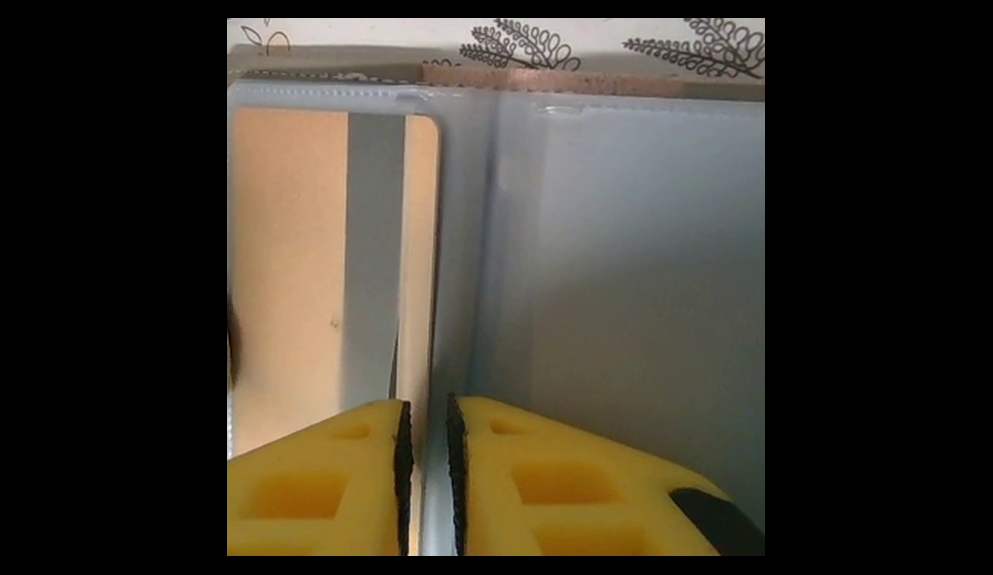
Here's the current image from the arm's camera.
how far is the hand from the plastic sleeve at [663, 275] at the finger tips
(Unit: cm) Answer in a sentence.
The straight-line distance between the gripper tips and the plastic sleeve at [663, 275] is 4 cm.
